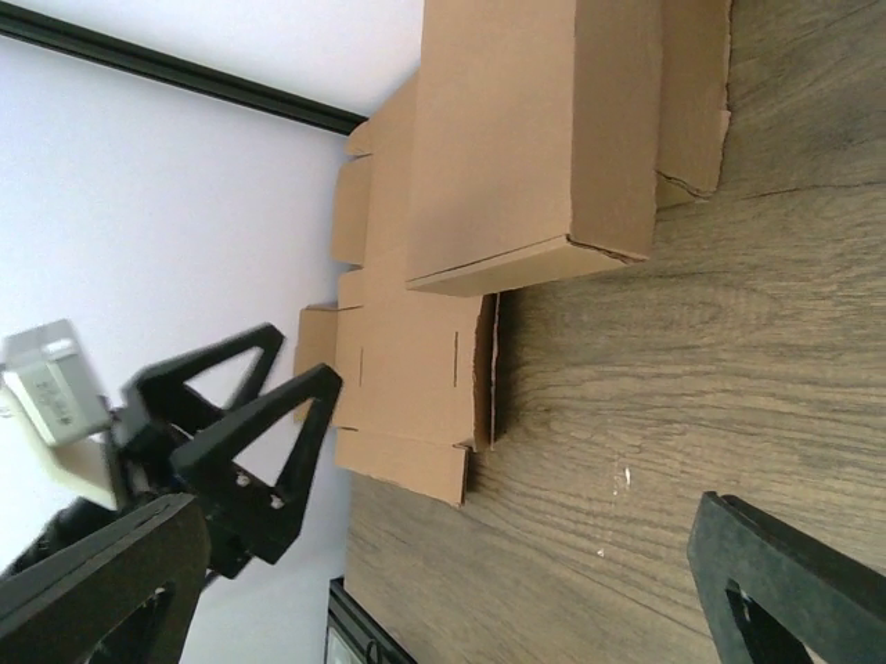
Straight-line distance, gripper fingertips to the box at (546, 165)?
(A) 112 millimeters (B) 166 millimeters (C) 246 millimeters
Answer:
C
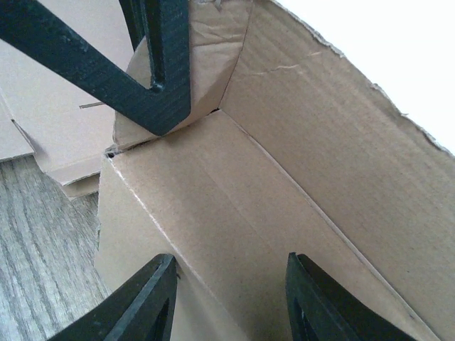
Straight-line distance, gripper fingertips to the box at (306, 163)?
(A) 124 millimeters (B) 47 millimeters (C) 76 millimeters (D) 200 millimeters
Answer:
B
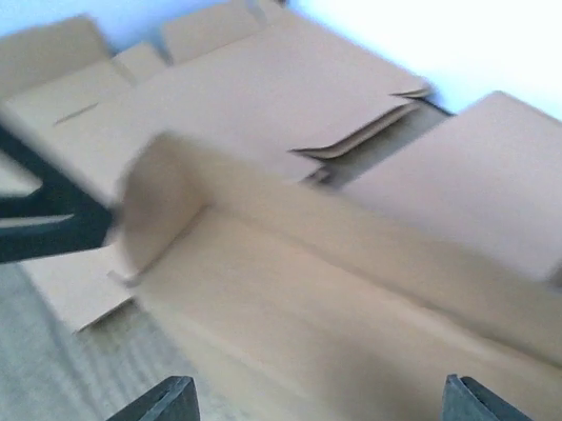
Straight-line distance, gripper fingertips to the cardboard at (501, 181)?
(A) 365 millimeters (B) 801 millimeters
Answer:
A
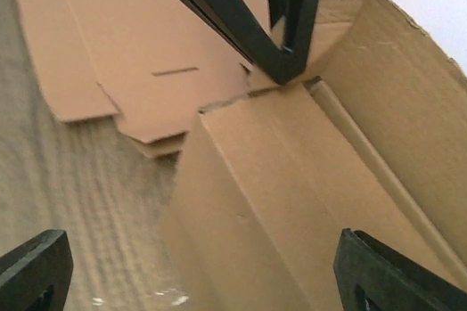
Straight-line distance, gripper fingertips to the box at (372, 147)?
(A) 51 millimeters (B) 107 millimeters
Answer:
B
